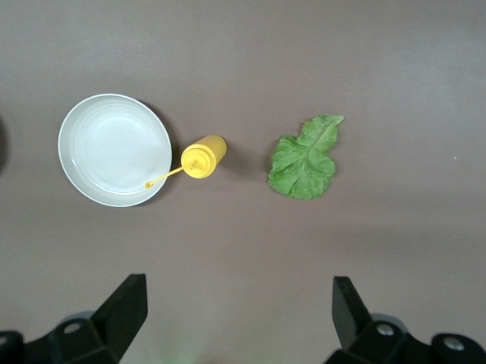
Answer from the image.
<question>sideways offset the lettuce leaf vs gripper</question>
<answer>Right 84mm.</answer>
<question>How far do you have to raise or lower the gripper, in its own frame, to point straight at the lettuce leaf?</question>
<answer>Up 8mm.</answer>
<question>How far away from the viewer does the lettuce leaf sit?</question>
<answer>Approximately 565mm.</answer>
